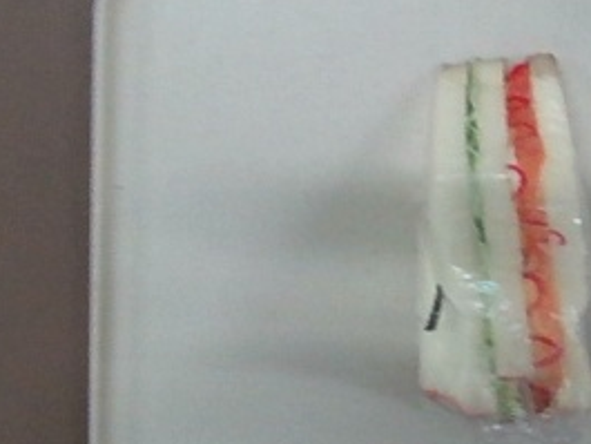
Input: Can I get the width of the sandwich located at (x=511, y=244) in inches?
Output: 2.5 in
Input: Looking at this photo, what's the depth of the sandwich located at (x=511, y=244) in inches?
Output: 12.7 in
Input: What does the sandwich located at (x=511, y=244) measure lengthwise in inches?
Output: 5.6 in
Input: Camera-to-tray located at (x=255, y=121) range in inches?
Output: 14.0 in
